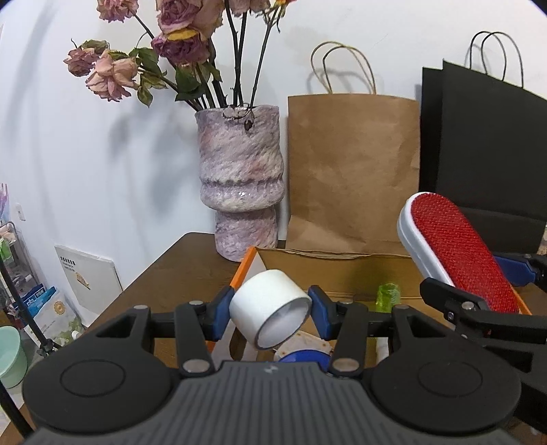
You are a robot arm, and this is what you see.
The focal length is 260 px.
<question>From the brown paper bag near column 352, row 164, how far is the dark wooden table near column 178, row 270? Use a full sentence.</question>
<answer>Measured point to point, the brown paper bag near column 352, row 164 and the dark wooden table near column 178, row 270 are 0.314 metres apart.</answer>
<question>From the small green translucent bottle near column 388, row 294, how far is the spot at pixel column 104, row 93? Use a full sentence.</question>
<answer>Measured point to point, the small green translucent bottle near column 388, row 294 and the spot at pixel column 104, row 93 are 0.427 metres apart.</answer>
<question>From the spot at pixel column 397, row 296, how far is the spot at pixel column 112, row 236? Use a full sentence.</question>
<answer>Measured point to point, the spot at pixel column 397, row 296 and the spot at pixel column 112, row 236 are 0.718 metres apart.</answer>
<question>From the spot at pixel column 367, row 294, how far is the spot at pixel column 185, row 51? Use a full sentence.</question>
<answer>Measured point to point, the spot at pixel column 367, row 294 and the spot at pixel column 185, row 51 are 0.371 metres apart.</answer>
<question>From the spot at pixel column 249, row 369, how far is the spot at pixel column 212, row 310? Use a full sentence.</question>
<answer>Measured point to point, the spot at pixel column 249, row 369 and the spot at pixel column 212, row 310 are 0.055 metres apart.</answer>
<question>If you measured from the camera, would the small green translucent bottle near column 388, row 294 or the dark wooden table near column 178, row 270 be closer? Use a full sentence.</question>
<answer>Weighing the small green translucent bottle near column 388, row 294 against the dark wooden table near column 178, row 270 for camera distance, the nearer is the small green translucent bottle.</answer>
